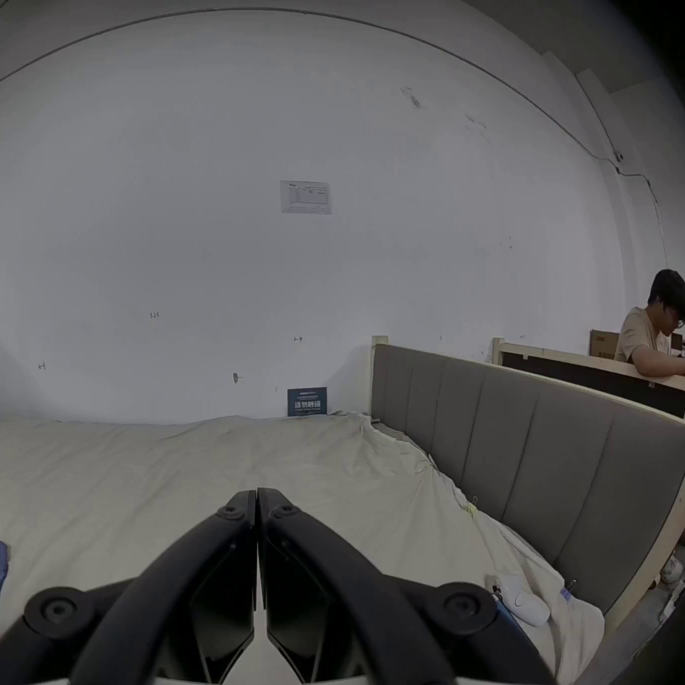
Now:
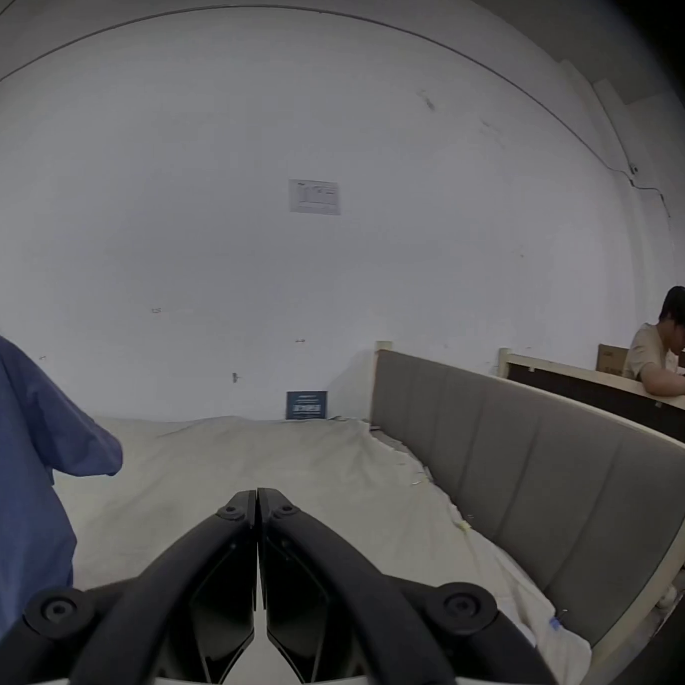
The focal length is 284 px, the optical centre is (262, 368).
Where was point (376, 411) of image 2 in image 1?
[376, 404]
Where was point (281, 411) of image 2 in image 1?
[282, 408]
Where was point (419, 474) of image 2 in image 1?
[423, 462]
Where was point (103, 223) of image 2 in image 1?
[97, 229]
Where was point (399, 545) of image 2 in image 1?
[409, 529]
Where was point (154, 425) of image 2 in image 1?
[157, 429]
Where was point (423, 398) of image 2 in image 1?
[422, 388]
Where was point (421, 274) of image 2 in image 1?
[413, 268]
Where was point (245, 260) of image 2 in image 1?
[240, 261]
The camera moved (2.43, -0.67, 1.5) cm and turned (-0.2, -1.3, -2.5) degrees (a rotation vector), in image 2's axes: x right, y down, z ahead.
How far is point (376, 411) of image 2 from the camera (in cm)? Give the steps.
Same point in image 1: (376, 404)
Lens distortion: small
Corrected for the turn = (376, 404) rotated by (0.2, 1.3, 2.5) degrees = (382, 408)
Parallax in x = 382 - 376 = 6 px, too small to triangulate
Depth: about 105.0 cm
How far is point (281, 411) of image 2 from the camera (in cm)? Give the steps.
Same point in image 1: (282, 408)
Lens distortion: small
Corrected for the turn = (282, 408) rotated by (0.2, 1.3, 2.5) degrees = (287, 408)
Parallax in x = 287 - 281 = 6 px, too small to triangulate
Depth: about 121.9 cm
